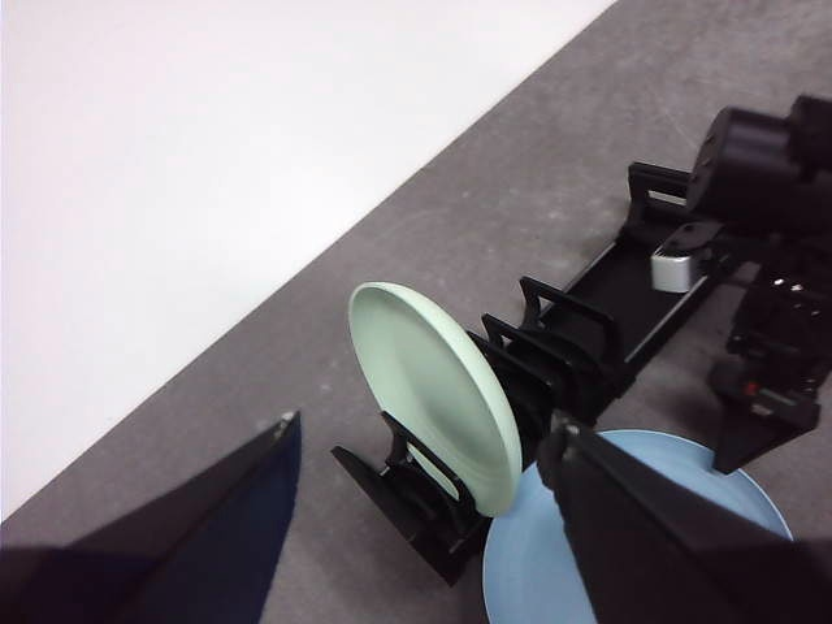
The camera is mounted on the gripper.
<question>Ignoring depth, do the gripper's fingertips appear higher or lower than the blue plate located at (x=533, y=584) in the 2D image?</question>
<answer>In the 2D image, the gripper's fingertips appear higher than the blue plate located at (x=533, y=584).</answer>
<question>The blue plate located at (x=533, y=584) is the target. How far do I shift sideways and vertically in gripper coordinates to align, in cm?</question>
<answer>The in-plane displacement from the gripper axis to the blue plate located at (x=533, y=584) amounts to 7.9 centimeters right and 26.9 centimeters down.</answer>
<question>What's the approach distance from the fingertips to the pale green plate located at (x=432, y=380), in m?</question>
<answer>It's 0.322 meters.</answer>
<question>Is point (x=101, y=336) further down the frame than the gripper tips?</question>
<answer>No.</answer>
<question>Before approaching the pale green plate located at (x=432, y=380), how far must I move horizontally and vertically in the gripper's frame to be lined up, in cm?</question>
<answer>The gripper should go 0.5 centimeters right and 15.1 centimeters down.</answer>
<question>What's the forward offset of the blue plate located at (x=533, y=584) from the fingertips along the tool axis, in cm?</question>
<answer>22.4 centimeters in the pointing direction.</answer>
